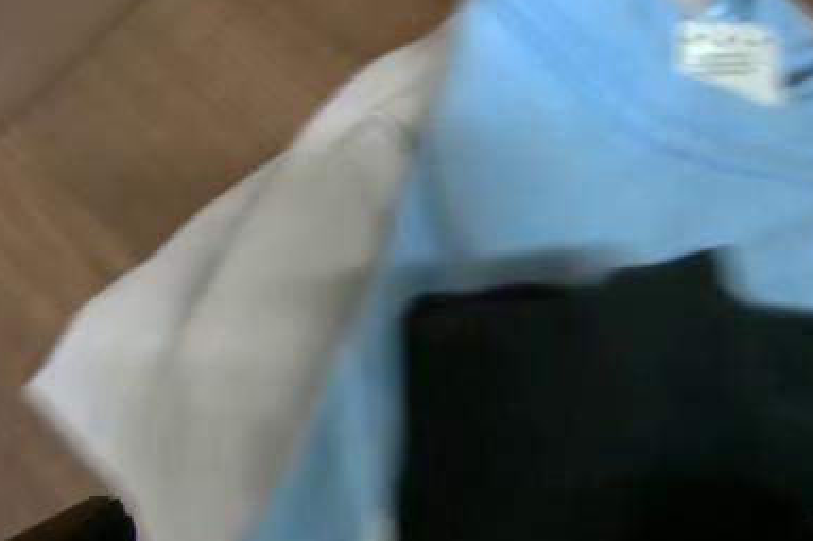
Tell me how long the small white neck label at (x=729, y=51) is, end to end. (in millimetres) A rough figure will do. Format: JSON
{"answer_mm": 29}
Could you tell me how far apart the cream garment at (x=177, y=385) and the small white neck label at (x=729, y=51) really are, in millimetres? A rough figure will do. Format: JSON
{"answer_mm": 173}
